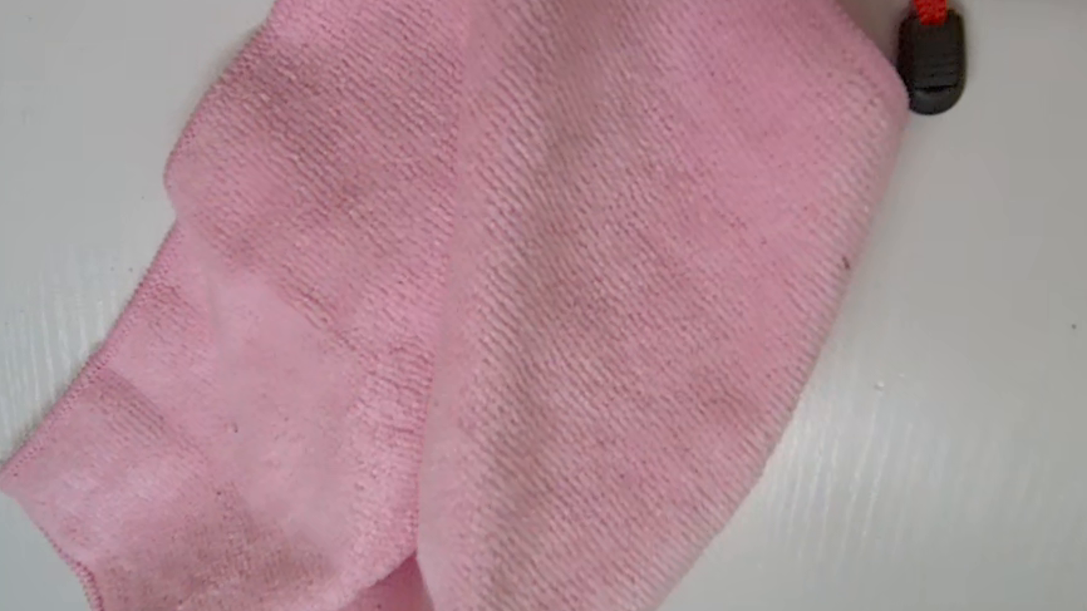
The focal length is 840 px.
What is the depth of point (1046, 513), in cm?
22.1
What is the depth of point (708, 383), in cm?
20.7
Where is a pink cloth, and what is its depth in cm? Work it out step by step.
Pixel: (596, 173)
Endpoints: (171, 159), (761, 467)
Span in the image = √((761 − 171)² + (467 − 159)²) = 666 px
Physical span ≈ 16.8 cm
Depth = focal length × physical span ÷ span in the image = 840 × 16.8 ÷ 666 = 21.2 cm
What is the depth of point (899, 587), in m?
0.23
